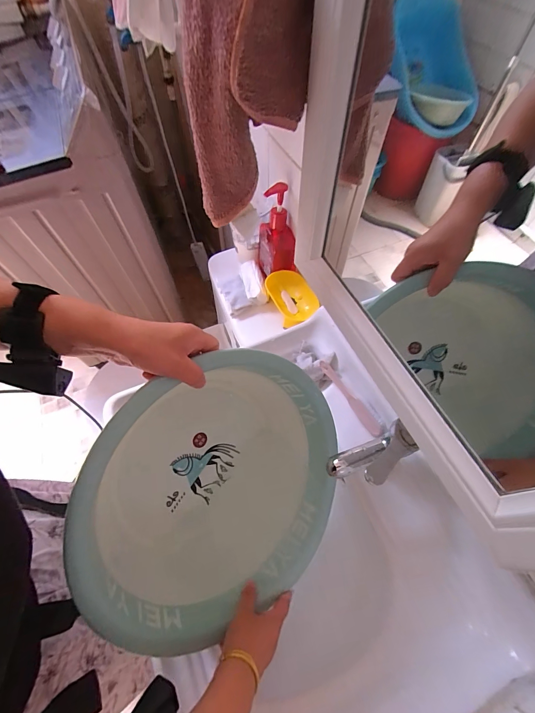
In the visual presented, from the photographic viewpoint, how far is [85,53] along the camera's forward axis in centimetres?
127.4

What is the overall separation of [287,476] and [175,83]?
148.2 centimetres

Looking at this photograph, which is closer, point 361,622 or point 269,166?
point 361,622

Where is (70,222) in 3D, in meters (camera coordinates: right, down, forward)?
(-0.543, -0.370, 0.875)

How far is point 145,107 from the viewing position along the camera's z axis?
1.50 metres

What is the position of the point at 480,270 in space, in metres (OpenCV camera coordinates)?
(0.298, -0.120, 0.439)

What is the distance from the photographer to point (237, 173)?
0.30m

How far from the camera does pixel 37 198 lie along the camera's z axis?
80.3 centimetres

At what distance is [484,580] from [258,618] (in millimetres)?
312

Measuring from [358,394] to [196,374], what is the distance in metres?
0.35

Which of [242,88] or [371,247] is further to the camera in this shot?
[371,247]

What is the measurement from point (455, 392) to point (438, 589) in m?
0.33

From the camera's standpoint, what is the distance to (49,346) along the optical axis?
32.0cm

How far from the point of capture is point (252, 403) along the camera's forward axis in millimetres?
540

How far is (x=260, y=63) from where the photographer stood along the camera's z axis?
0.21m

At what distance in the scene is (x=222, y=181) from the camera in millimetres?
312

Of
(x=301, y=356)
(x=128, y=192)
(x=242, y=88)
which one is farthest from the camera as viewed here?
(x=128, y=192)

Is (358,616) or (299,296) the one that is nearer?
(358,616)

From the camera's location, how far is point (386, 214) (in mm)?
2233

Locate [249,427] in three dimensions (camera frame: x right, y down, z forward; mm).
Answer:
(-30, 124, 548)

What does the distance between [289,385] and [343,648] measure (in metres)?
0.38

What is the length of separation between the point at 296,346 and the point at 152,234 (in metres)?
0.74

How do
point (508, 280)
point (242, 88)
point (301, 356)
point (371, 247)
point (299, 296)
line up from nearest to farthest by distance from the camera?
point (242, 88) < point (508, 280) < point (301, 356) < point (299, 296) < point (371, 247)
